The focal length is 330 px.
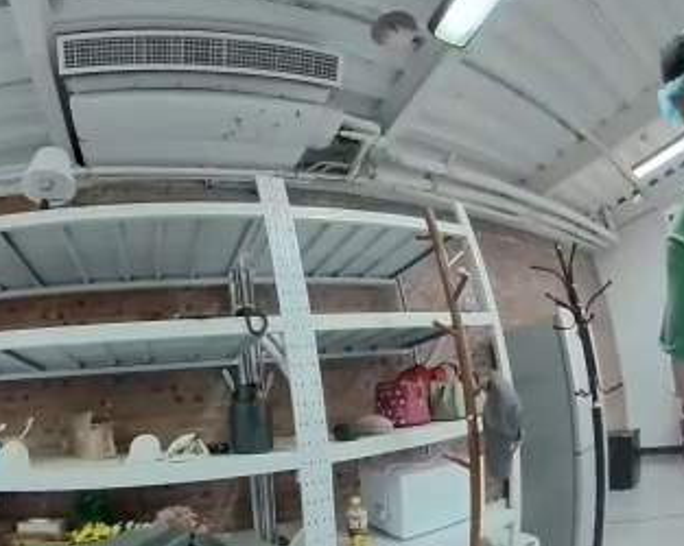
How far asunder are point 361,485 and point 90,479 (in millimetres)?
1104

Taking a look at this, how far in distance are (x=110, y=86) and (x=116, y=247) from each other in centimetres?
78.1

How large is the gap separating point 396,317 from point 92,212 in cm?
110.2

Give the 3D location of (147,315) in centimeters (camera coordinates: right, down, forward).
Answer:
(-90.7, 17.0, 138.8)

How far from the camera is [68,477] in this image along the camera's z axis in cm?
52.4

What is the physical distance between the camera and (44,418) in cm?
94.9

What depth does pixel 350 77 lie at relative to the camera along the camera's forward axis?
6.558ft

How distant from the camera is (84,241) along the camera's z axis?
99.8 centimetres

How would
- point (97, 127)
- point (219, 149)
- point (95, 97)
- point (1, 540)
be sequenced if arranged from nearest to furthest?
point (1, 540) < point (95, 97) < point (97, 127) < point (219, 149)

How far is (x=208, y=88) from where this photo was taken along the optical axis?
1472 millimetres

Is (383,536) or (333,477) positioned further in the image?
(333,477)

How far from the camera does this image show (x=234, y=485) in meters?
1.274

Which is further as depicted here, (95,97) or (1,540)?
(95,97)

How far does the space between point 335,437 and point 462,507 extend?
2.187ft

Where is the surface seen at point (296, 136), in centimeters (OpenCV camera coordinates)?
(-20.7, -73.7, 183.7)

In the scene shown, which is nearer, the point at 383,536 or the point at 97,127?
the point at 383,536

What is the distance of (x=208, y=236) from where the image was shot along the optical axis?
1259 mm

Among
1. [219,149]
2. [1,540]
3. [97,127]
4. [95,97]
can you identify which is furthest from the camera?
[219,149]

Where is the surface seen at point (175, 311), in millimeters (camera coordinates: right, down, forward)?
(-787, 160, 1468)

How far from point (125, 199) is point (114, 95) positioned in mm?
598

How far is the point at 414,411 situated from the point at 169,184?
67.35 inches

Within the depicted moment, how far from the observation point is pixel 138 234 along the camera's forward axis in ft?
3.587

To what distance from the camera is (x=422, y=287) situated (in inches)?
92.85
